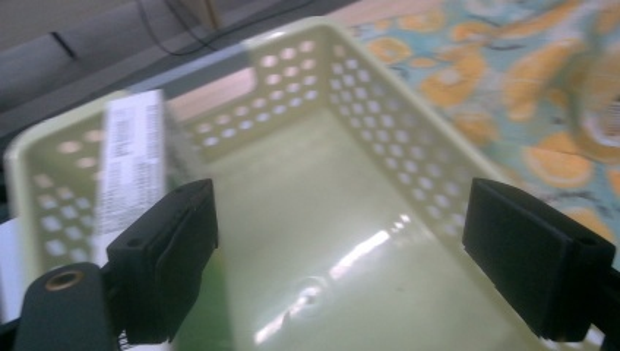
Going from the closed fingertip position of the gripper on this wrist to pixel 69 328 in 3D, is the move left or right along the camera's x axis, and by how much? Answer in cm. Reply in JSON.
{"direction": "left", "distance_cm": 4.6}

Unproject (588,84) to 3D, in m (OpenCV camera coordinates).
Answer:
(0.251, -0.083, 0.284)

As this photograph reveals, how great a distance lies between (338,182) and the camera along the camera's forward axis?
0.806 feet

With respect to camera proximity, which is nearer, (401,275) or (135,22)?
(401,275)

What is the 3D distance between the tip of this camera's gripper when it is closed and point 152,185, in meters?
0.09

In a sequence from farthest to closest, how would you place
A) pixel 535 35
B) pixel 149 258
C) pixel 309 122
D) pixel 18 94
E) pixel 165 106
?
1. pixel 18 94
2. pixel 535 35
3. pixel 309 122
4. pixel 165 106
5. pixel 149 258

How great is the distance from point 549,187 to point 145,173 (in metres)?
0.27

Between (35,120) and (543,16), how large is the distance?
152.9cm

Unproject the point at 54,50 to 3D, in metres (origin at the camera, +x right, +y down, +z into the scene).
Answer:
(-1.102, -0.541, 1.358)

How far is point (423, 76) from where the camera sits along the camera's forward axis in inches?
11.55

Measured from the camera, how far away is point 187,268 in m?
0.08

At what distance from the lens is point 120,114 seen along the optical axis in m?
0.17

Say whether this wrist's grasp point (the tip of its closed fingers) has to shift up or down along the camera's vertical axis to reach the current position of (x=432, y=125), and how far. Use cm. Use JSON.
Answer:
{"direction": "up", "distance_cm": 3.6}

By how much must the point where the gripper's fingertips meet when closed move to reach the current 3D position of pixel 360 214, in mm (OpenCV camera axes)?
(27, 21, 118)

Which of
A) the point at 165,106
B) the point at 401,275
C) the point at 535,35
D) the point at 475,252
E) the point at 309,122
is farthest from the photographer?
the point at 535,35

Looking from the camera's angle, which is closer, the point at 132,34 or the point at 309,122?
the point at 309,122

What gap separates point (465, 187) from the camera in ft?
0.57

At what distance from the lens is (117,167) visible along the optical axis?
5.89 inches

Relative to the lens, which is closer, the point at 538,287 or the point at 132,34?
the point at 538,287

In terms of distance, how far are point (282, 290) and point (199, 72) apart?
0.15m

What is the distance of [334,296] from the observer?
0.674 feet

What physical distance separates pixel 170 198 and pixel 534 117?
297mm

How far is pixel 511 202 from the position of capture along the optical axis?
7.7 centimetres

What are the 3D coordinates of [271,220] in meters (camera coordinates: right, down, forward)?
(-0.029, 0.032, 0.233)

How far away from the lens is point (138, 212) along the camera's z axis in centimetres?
13.7

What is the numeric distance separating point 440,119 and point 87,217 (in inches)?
8.89

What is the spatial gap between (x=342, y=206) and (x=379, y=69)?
99 mm
